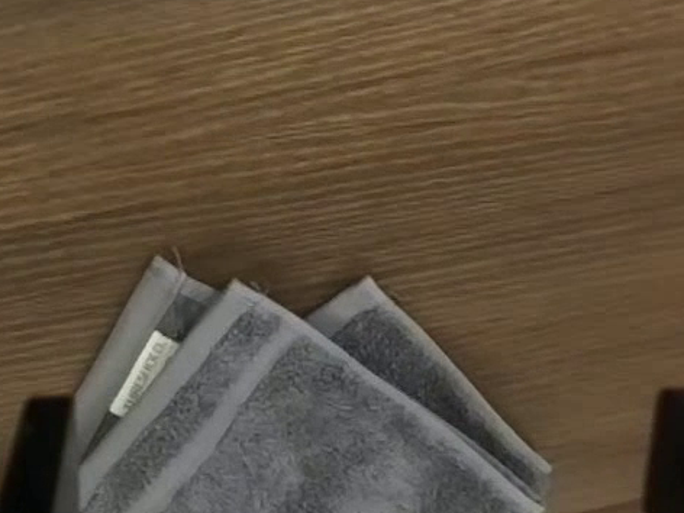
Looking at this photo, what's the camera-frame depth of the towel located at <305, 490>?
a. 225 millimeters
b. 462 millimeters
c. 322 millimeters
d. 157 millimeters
b
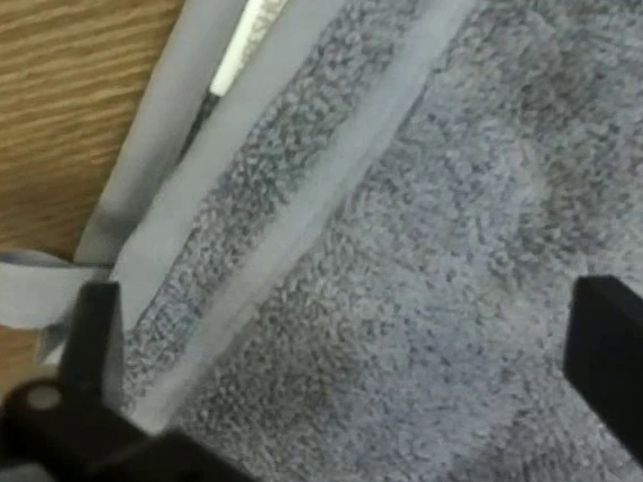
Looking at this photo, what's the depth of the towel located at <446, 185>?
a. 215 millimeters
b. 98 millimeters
a
